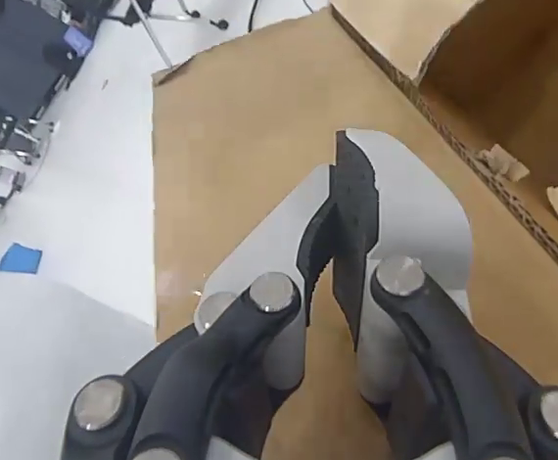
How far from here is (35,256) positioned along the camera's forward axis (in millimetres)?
3691

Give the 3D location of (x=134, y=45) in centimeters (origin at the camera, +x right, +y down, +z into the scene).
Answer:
(-131.0, -164.3, 421.4)

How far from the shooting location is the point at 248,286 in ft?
0.303

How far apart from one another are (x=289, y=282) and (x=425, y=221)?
1.18 inches

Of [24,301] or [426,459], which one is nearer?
[426,459]

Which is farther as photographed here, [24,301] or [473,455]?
[24,301]

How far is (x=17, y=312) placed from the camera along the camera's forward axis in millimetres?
401

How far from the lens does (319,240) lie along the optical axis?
0.105 metres

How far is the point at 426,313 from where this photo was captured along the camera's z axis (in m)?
0.080

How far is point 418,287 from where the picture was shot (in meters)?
0.083

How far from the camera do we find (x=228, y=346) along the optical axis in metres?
0.080

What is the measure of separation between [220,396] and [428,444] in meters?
0.034

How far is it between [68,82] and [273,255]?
622.7 cm

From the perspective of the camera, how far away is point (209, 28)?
111.47 inches

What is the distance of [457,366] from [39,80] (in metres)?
6.092

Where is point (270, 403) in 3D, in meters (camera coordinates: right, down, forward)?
(-0.002, 0.031, 0.091)

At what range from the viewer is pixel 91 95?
462.7 centimetres

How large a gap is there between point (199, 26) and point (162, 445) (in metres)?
3.211

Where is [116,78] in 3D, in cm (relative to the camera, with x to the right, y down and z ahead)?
(-143.8, -132.7, 420.3)

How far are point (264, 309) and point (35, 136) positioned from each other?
611.5 cm
